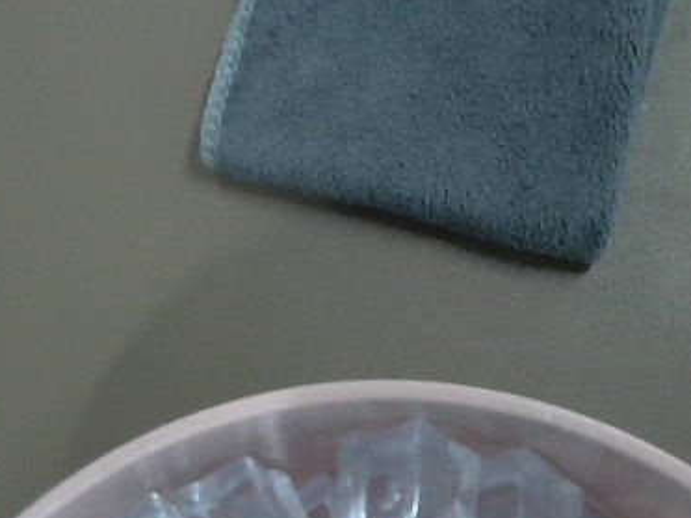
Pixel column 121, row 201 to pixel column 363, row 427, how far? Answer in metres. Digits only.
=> 0.125
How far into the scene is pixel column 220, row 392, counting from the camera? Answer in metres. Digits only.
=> 0.250
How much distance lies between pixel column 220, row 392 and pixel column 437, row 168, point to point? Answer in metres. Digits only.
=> 0.091
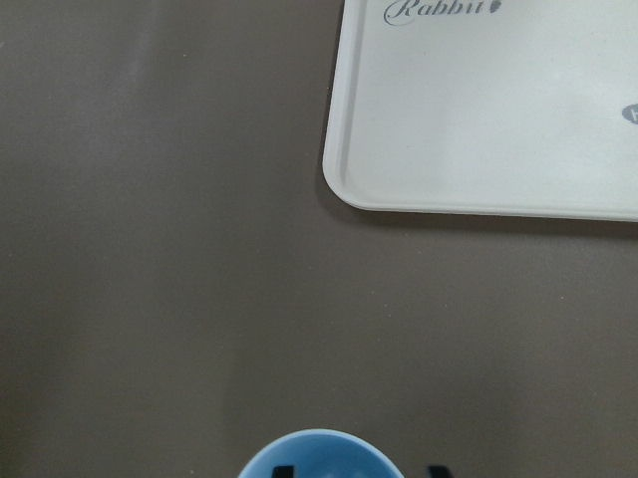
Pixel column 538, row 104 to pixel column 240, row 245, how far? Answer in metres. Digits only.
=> 0.219
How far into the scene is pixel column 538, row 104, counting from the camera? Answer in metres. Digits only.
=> 0.305
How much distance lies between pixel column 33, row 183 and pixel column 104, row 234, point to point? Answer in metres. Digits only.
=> 0.082
